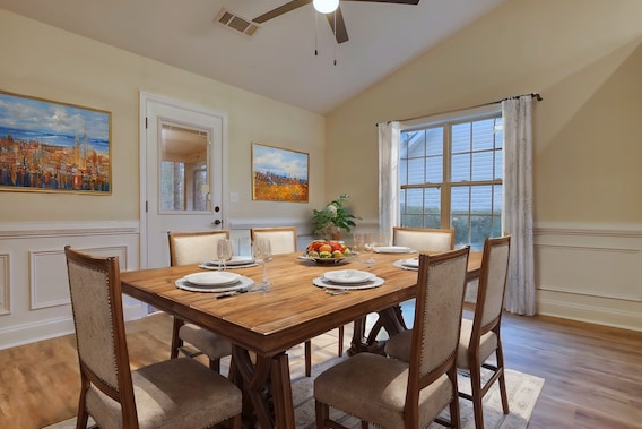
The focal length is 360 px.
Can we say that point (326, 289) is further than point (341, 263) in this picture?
No

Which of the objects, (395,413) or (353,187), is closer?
(395,413)

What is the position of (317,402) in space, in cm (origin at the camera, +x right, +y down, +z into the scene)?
(-1, 73, 140)

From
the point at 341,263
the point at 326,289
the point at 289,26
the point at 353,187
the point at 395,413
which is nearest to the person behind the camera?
the point at 395,413

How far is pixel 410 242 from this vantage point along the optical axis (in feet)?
9.43

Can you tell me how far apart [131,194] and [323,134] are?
2.78 m

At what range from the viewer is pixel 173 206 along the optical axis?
3.67 metres

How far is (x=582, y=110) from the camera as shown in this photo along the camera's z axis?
3.27 m

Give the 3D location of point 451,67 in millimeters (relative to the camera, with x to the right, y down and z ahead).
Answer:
(1471, -1652, 4065)

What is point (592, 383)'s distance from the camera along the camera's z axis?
2.17 m

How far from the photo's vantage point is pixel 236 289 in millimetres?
1445

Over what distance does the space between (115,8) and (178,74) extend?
2.76ft

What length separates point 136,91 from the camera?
340 centimetres

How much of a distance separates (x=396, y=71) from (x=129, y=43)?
293cm

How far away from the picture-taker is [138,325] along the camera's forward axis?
10.7ft

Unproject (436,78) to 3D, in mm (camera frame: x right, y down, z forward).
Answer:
(1343, -1569, 4184)

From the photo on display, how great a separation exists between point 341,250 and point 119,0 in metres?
2.59

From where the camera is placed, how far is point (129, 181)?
3379 mm

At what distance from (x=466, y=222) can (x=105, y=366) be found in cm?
376

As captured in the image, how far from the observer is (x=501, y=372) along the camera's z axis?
5.98 feet

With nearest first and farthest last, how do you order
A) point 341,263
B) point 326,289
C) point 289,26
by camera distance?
point 326,289 < point 341,263 < point 289,26

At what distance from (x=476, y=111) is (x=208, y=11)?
2.80 meters

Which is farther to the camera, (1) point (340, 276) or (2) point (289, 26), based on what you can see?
(2) point (289, 26)
